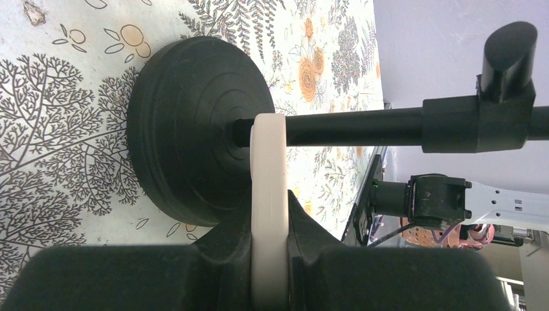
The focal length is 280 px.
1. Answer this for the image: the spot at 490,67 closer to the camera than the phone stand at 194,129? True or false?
true
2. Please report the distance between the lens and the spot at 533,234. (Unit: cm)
87.0 centimetres
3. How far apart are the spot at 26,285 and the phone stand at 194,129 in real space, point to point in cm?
11.2 centimetres
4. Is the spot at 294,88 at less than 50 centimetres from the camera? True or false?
true
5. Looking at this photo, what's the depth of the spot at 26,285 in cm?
3.1 centimetres
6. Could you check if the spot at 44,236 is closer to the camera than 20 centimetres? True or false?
true
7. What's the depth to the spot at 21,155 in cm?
9.7 centimetres
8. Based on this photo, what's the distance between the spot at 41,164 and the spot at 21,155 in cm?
0.7 centimetres
